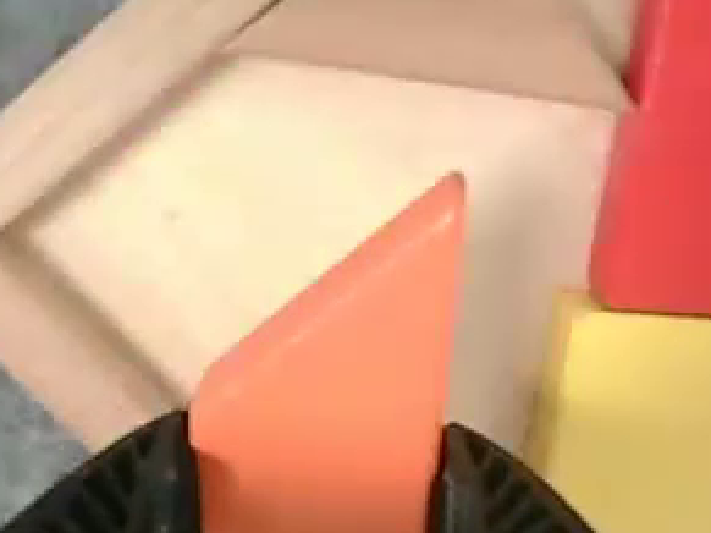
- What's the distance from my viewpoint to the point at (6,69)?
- Close to 12.7cm.
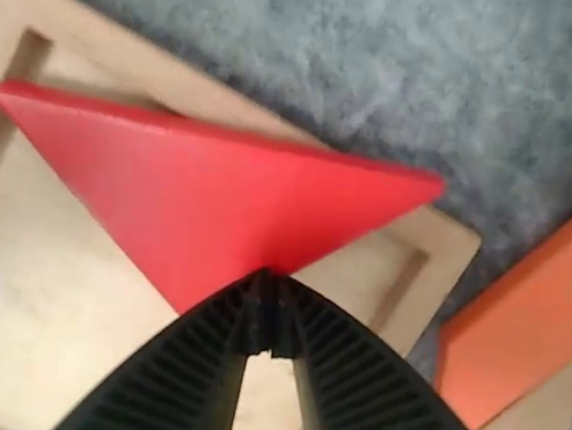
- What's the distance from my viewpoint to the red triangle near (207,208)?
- Close to 11.6cm.
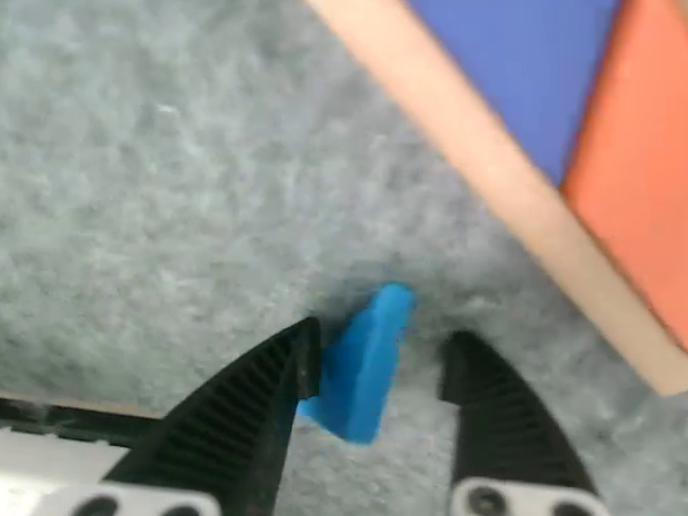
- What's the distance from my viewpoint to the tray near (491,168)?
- Close to 8.6cm.
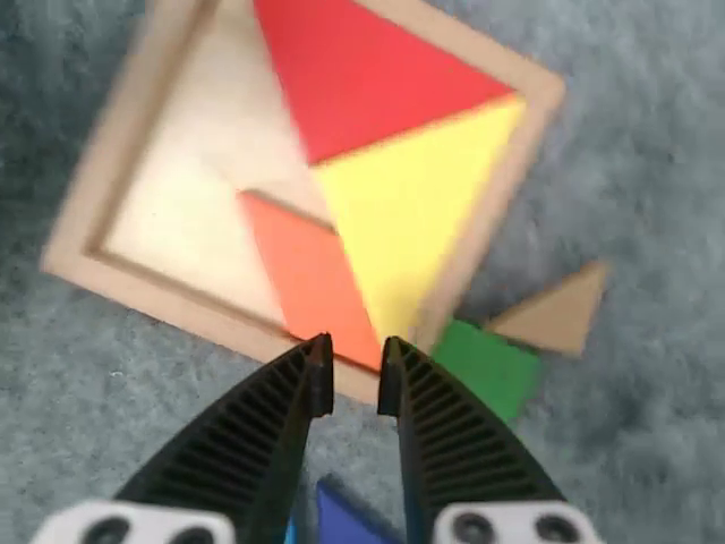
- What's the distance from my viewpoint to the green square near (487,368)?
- Close to 16.7cm.
